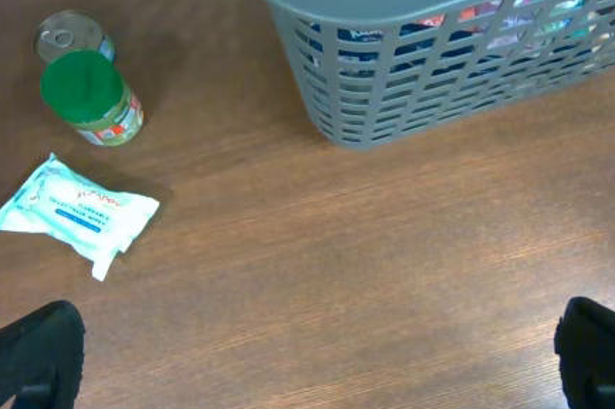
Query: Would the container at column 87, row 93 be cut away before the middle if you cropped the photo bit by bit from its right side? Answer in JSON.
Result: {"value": "no"}
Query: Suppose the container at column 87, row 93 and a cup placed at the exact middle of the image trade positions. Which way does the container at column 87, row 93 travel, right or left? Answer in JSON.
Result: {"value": "right"}
